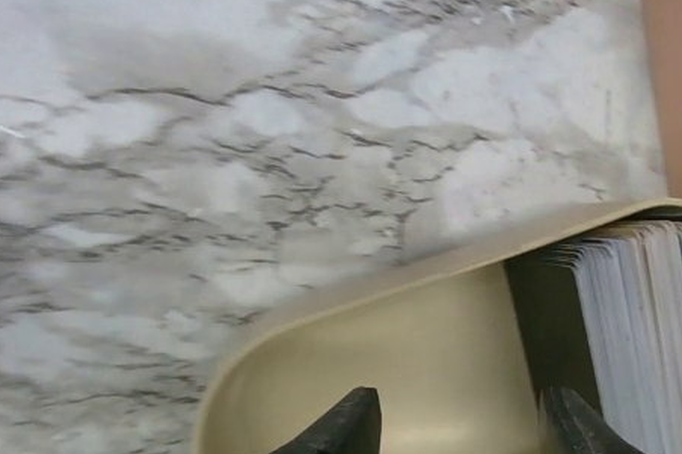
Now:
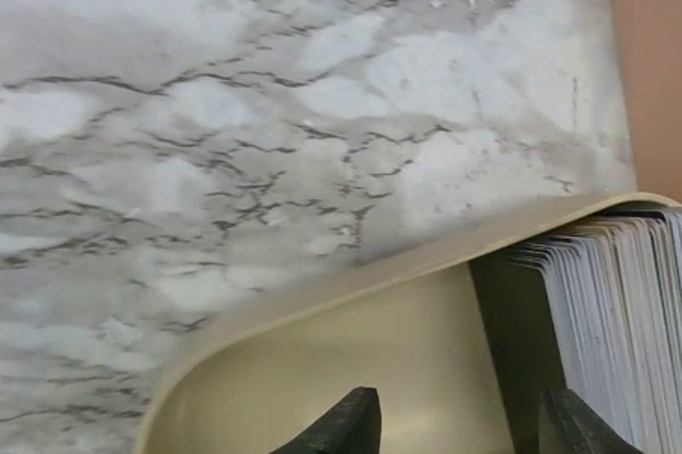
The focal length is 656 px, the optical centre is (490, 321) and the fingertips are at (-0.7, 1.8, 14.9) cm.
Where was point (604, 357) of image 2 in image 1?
[633, 357]
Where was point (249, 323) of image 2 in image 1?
[294, 317]
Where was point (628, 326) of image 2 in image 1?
[656, 326]
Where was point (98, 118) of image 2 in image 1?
[167, 126]
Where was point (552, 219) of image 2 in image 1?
[584, 222]
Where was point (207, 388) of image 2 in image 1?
[259, 377]
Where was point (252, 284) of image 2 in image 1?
[302, 281]
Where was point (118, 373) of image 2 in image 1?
[177, 361]
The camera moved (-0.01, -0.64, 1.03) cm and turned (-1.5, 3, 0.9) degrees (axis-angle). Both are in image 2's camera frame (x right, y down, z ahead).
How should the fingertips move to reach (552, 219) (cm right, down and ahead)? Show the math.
Match in image 1: (584, 222)
Lens distortion: small
Without the rotation = (584, 222) rotated by (1.5, -3, -0.9) degrees = (548, 204)
Disparity in y = 204 - 219 = -15 px
Pixels from centre = 204 - 321 = -117 px
Depth = (focal length × move down - pixels from centre × move ahead) / disparity = (656 × (-0.64) - (-117) × 1.03) / (-15) = (-419.84 - (-120.51)) / (-15) = -299.33 / (-15) = 20.0 cm
Right of the camera = (x - centre x) × depth / focal length = (552 - 490) × 20.0 / 656 = 1.9 cm
Down from the camera = (y - centre y) × depth / focal length = (219 - 321) × 20.0 / 656 = -3.1 cm
Offset = (right, down, depth) - fingertips = (1.9, -3.1, 20.0) - (-0.7, 1.8, 14.9) = (2.6, -4.9, 5.1) cm
Between the fingers? no
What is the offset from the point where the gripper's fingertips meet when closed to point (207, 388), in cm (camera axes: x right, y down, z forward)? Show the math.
Match in image 1: (259, 377)
Lens distortion: small
Without the rotation = (259, 377) rotated by (1.5, -3, -0.9) degrees = (221, 365)
Disparity in y = 365 - 388 = -23 px
Pixels from centre = 365 - 321 = 44 px
Depth = (focal length × move down - pixels from centre × move ahead) / disparity = (656 × (-0.64) - 44 × 1.03) / (-23) = (-419.84 - 45.32) / (-23) = -465.16 / (-23) = 20.2 cm
Right of the camera = (x - centre x) × depth / focal length = (207 - 490) × 20.2 / 656 = -8.7 cm
Down from the camera = (y - centre y) × depth / focal length = (388 - 321) × 20.2 / 656 = 2.1 cm
Offset = (right, down, depth) - fingertips = (-8.7, 2.1, 20.2) - (-0.7, 1.8, 14.9) = (-8.0, 0.3, 5.3) cm
Between the fingers? no
